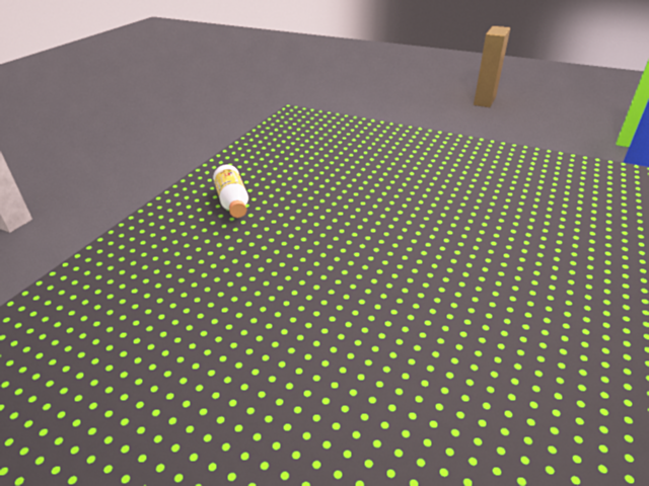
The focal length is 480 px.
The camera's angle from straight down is 53°.
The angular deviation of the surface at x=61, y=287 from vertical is 90°.
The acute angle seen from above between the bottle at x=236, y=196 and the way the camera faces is 18°.
